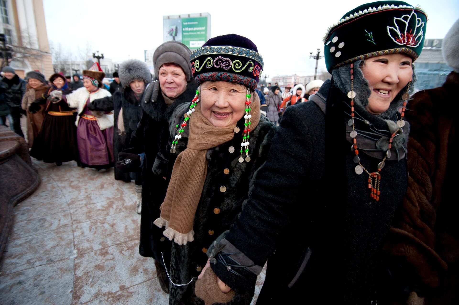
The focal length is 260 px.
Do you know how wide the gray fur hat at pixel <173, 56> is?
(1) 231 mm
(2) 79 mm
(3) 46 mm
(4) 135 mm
1
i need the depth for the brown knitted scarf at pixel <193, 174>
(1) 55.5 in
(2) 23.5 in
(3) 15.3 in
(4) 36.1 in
4
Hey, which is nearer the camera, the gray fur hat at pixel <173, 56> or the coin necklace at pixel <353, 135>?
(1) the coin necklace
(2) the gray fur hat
1
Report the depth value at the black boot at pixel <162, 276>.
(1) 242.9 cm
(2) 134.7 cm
2
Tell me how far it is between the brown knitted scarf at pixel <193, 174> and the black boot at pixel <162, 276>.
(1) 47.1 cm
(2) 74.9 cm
2
